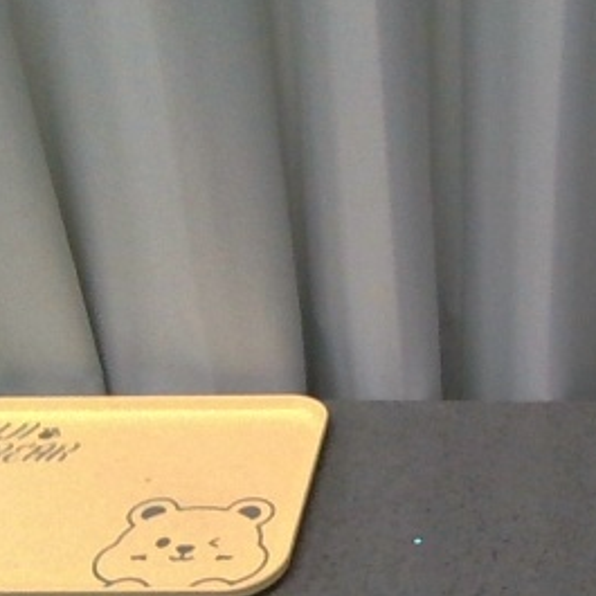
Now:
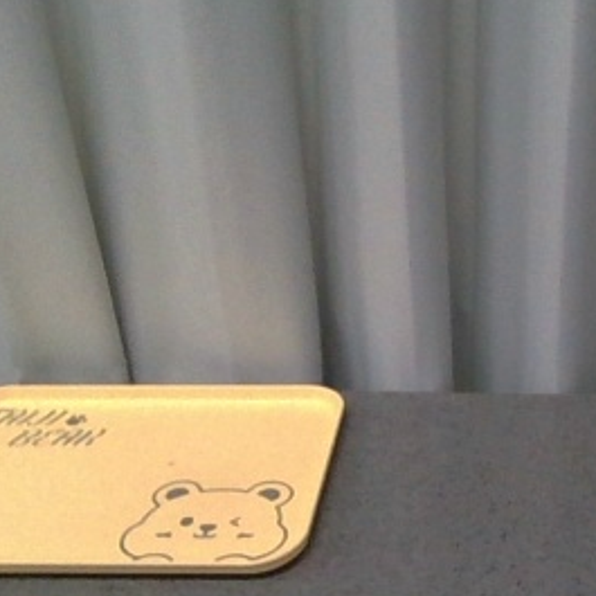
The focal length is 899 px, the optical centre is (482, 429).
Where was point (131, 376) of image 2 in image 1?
[107, 386]
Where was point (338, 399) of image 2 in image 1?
[322, 409]
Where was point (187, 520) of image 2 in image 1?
[164, 541]
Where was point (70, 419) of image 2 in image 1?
[43, 433]
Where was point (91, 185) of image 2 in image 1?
[61, 188]
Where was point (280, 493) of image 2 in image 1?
[260, 511]
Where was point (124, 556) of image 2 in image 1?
[97, 581]
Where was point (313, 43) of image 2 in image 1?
[291, 39]
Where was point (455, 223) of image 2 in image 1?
[442, 226]
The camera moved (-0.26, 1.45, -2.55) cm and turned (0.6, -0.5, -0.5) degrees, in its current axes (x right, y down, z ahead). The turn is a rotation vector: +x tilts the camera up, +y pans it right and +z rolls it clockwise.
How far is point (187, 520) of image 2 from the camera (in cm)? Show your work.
Match in image 1: (164, 541)
Lens distortion: small
With the camera's turn undone = (164, 541) rotated by (-0.6, 0.5, 0.5) degrees = (171, 547)
Disparity in y = 547 - 520 = 27 px
Pixels from centre = 547 - 429 = 118 px
Depth = (focal length * move down - pixels from centre * move ahead) / disparity = (899 * 1.45 - 118 * (-2.55)) / 27 = (1303.55 - (-300.9)) / 27 = 1604.45 / 27 = 59.4 cm
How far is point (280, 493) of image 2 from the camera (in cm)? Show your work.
Match in image 1: (260, 511)
Lens distortion: small
With the camera's turn undone = (260, 511) rotated by (-0.6, 0.5, 0.5) degrees = (267, 518)
Disparity in y = 518 - 493 = 25 px
Pixels from centre = 518 - 429 = 89 px
Depth = (focal length * move down - pixels from centre * move ahead) / disparity = (899 * 1.45 - 89 * (-2.55)) / 25 = (1303.55 - (-226.95)) / 25 = 1530.5 / 25 = 61.2 cm
